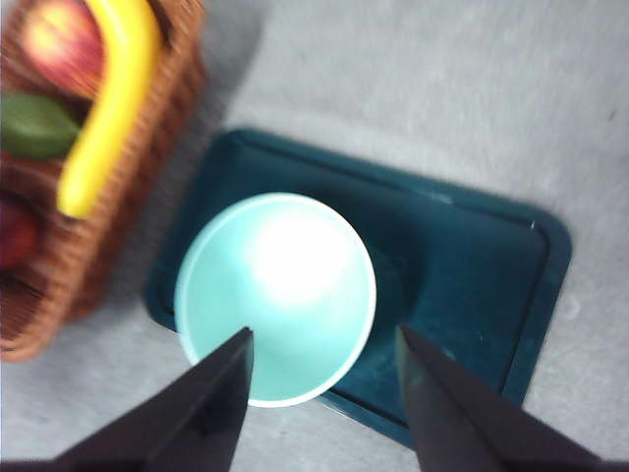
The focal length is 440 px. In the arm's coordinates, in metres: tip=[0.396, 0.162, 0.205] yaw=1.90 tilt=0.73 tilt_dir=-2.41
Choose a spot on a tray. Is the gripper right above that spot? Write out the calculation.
Tray: at (470, 265)
Where the gripper would land: (411, 357)
Offset right in the picture ≈ 0.039 m
Offset up in the picture ≈ 0.056 m
Picture right, in the arm's axes = (cos(yaw), sin(yaw)) = (cos(1.90), sin(1.90)) = (-0.323, 0.946)
Picture up, in the arm's axes = (-sin(yaw), cos(yaw)) = (-0.946, -0.323)
Move = offset right * picture right + offset up * picture up = 0.039 * (-0.323, 0.946) + 0.056 * (-0.946, -0.323) = (-0.066, 0.019) m
New position = tip + move = (0.396, 0.162) + (-0.066, 0.019) = (0.330, 0.181) m
Distance to move = sqrt((-0.066)^2 + 0.019^2) = 0.069 m
Lined up (within 0.02 m)? 0.069 >= 0.02, so no
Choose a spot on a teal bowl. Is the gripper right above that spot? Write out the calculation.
Teal bowl: at (278, 265)
Where the gripper would land: (411, 357)
Offset right in the picture ≈ -0.087 m
Offset up in the picture ≈ 0.060 m
Picture right, in the arm's axes = (cos(yaw), sin(yaw)) = (cos(1.90), sin(1.90)) = (-0.323, 0.946)
Picture up, in the arm's axes = (-sin(yaw), cos(yaw)) = (-0.946, -0.323)
Move = offset right * picture right + offset up * picture up = -0.087 * (-0.323, 0.946) + 0.060 * (-0.946, -0.323) = (-0.029, -0.102) m
New position = tip + move = (0.396, 0.162) + (-0.029, -0.102) = (0.367, 0.060) m
Distance to move = sqrt((-0.029)^2 + (-0.102)^2) = 0.106 m
Lined up (within 0.02 m)? 0.106 >= 0.02, so no
